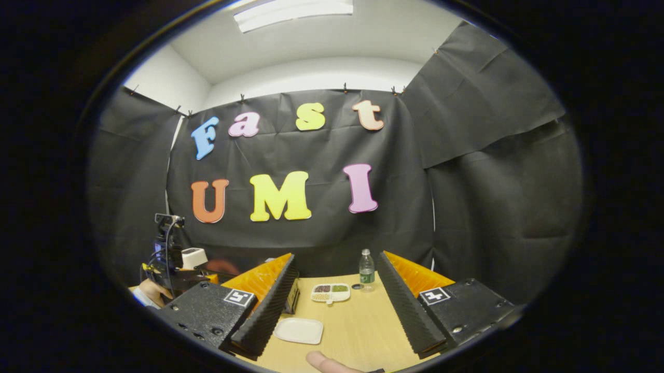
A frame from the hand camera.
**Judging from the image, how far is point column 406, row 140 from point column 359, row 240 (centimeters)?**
About 78.6 cm

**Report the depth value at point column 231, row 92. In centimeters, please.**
About 102.8 cm

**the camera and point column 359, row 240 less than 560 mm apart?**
No

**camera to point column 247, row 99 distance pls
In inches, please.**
About 40.4 in

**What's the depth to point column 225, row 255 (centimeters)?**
About 78.4 cm

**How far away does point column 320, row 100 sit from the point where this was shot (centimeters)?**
About 107.5 cm

